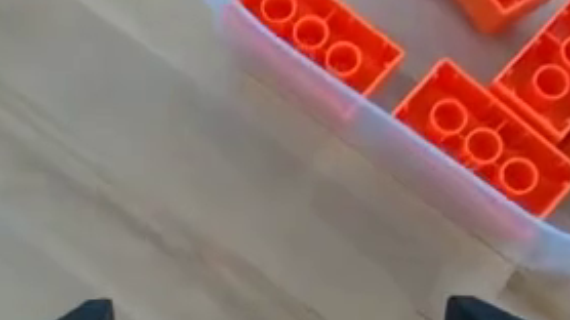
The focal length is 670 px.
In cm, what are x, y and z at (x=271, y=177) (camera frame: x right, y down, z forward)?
(-0.6, 0.7, 27.4)

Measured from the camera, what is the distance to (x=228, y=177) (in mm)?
273

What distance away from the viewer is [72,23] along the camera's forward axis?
29.0 cm

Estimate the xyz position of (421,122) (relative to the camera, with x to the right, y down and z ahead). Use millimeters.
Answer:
(52, -14, 264)

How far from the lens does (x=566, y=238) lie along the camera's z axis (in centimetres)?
27.0

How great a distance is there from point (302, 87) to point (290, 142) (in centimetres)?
2.4

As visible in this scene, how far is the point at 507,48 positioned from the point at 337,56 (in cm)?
7.6

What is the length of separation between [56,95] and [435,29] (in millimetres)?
164

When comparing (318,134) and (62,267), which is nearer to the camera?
(62,267)

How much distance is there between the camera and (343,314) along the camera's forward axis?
25.9 cm

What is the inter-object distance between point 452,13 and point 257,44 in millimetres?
84

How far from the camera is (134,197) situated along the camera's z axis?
0.269 metres

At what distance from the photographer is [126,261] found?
26.1 cm

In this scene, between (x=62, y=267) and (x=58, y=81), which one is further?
(x=58, y=81)

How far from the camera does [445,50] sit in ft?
0.951

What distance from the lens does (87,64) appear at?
0.285 metres

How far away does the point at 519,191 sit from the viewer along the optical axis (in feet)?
0.827

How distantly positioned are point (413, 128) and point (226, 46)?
8.7 cm

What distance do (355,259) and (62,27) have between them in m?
0.161

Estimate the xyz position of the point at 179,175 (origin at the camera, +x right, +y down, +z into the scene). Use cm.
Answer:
(-4.4, 0.7, 27.2)
